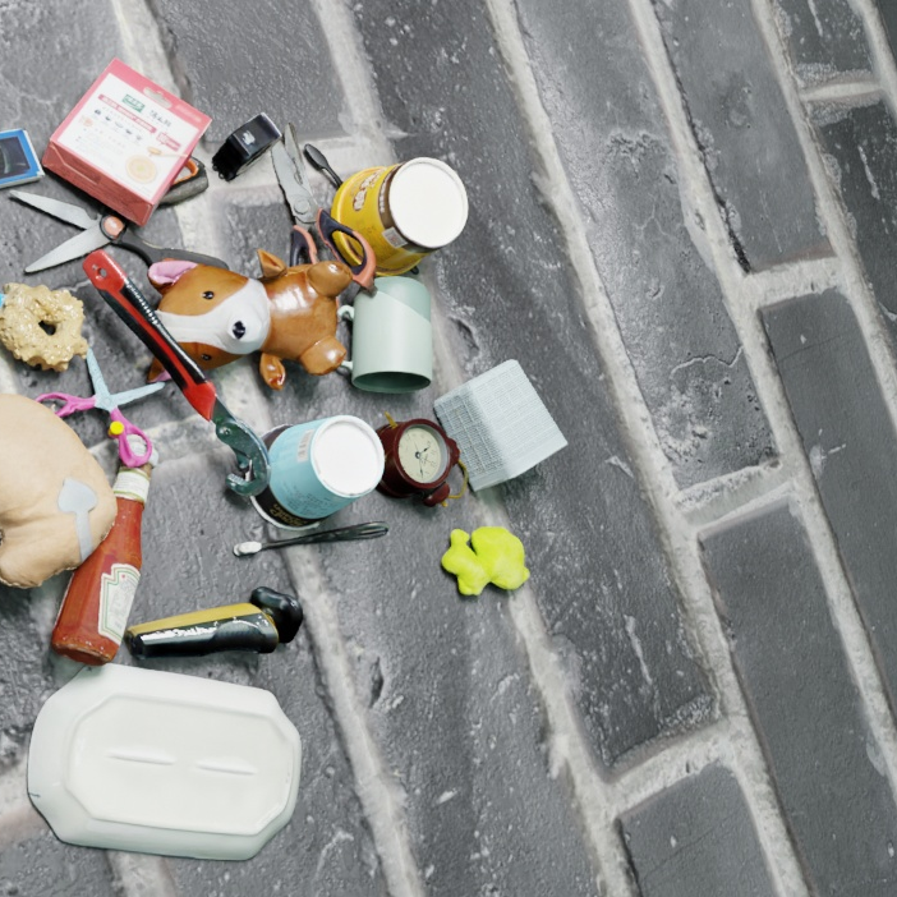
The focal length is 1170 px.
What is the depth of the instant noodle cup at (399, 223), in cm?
123.7
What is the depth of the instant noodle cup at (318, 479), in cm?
114.0
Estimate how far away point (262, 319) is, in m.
1.07
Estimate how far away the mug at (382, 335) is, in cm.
123.3
